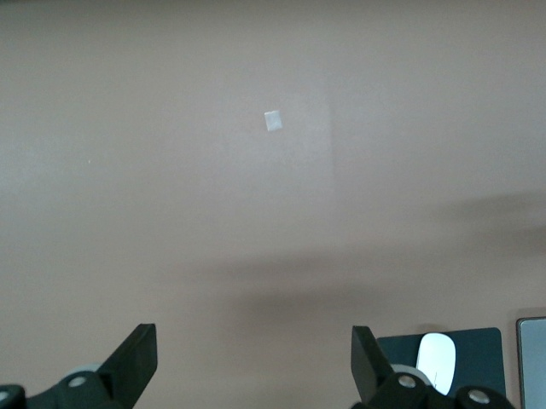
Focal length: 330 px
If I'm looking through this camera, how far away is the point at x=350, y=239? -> About 543 millimetres.
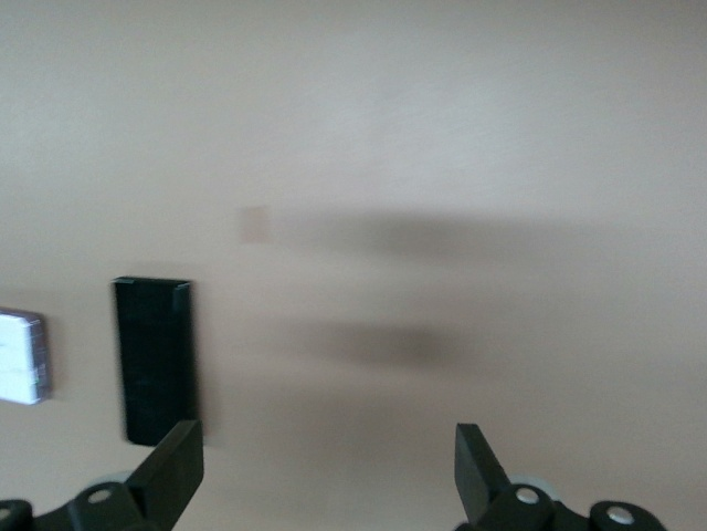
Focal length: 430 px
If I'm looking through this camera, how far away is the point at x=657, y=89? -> About 273 millimetres.
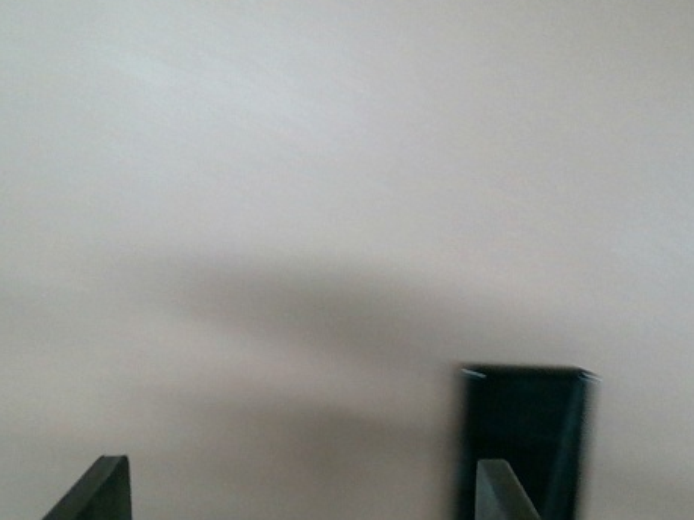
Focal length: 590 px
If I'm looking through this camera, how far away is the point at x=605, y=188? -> About 310 millimetres.
